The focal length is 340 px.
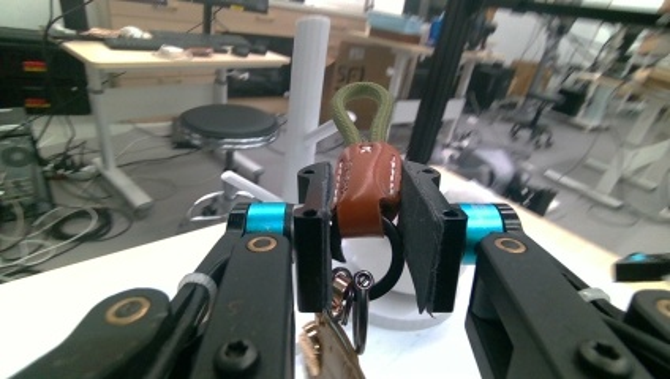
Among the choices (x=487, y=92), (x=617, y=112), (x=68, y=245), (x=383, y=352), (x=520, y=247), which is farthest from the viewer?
(x=617, y=112)

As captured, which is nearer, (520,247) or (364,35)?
(520,247)

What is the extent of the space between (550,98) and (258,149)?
9.088 feet

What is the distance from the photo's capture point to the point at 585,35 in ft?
11.398

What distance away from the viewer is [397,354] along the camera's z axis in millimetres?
307

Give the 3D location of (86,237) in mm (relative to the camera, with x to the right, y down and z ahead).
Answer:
(-902, 174, 1231)

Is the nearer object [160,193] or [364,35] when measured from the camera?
[160,193]

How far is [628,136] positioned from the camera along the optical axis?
2377 millimetres

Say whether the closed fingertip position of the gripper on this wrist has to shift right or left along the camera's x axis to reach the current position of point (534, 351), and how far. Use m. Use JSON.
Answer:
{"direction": "right", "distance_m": 0.019}

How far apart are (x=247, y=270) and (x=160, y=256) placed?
13.90 inches

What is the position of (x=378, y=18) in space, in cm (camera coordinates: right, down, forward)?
(27.2, -108.3, 215.5)

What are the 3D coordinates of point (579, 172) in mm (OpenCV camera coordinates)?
(1954, -134, 2727)

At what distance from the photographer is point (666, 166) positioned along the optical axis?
98.95 inches

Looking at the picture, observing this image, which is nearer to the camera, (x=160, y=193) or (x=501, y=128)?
(x=160, y=193)

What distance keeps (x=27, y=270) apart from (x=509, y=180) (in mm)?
2260

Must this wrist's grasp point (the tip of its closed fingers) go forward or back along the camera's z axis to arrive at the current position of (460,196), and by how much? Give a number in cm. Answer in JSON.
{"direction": "forward", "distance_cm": 17.7}

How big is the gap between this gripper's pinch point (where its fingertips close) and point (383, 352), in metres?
0.239

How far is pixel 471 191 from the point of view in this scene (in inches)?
11.83

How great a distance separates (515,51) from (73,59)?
388.5 cm

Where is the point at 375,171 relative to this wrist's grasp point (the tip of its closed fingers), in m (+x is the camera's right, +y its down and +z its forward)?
(0.004, -0.013, 0.000)

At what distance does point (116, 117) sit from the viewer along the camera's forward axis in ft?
4.987

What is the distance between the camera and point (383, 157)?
122 mm

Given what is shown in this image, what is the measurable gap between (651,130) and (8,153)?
11.317 feet

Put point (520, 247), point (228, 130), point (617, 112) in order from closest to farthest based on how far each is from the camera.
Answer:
1. point (520, 247)
2. point (228, 130)
3. point (617, 112)

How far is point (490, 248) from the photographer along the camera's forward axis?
71 millimetres

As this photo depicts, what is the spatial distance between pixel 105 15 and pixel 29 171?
1062 millimetres

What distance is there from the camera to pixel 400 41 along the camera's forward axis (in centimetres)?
212.4
